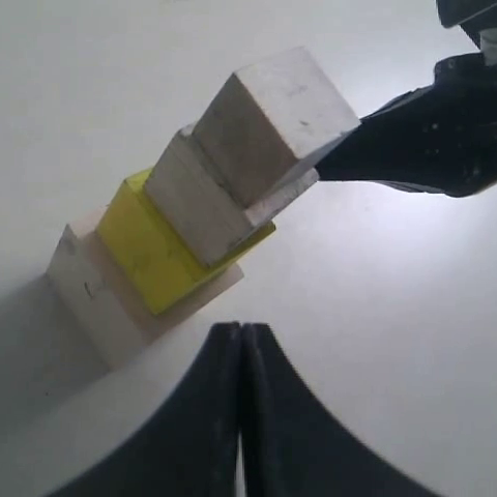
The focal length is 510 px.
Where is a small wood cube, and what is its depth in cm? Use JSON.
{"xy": [278, 116], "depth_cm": 17.3}
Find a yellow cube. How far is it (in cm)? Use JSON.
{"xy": [146, 247], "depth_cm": 24.9}
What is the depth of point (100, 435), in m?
0.32
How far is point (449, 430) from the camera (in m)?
0.44
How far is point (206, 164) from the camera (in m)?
0.20
